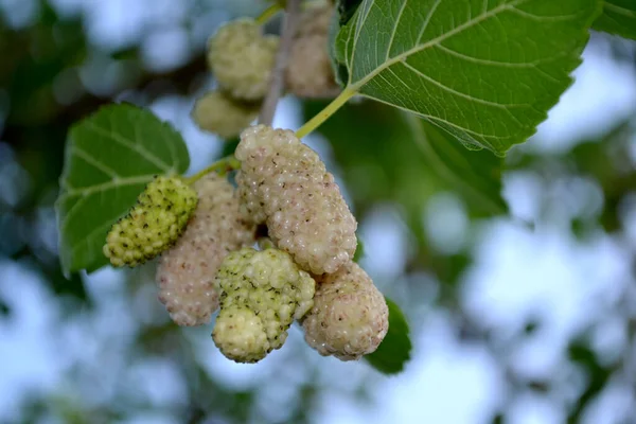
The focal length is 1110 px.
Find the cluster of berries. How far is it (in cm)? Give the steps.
Location: (246, 271)
Edges: (140, 197), (386, 314)
Size in pixels = √((386 − 140)² + (314 − 197)²) = 272 px
Physical size ≈ 4.0 cm
Depth = focal length × physical size / size in pixels = 1110 × 4.0 / 272 = 16.3 cm
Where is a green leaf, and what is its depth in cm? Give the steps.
Location: (109, 176)
Edges: (63, 267), (147, 110)
Size in pixels = √((147 − 63)² + (267 − 110)²) = 178 px
Physical size ≈ 3.3 cm
Depth = focal length × physical size / size in pixels = 1110 × 3.3 / 178 = 20.6 cm
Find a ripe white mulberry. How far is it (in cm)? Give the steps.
Location: (201, 253)
Edges: (176, 322), (228, 182)
Size in pixels = √((228 − 176)² + (322 − 182)²) = 149 px
Physical size ≈ 2.4 cm
Depth = focal length × physical size / size in pixels = 1110 × 2.4 / 149 = 17.9 cm
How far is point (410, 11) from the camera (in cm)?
15.8
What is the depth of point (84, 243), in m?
0.199
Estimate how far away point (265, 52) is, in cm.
21.5
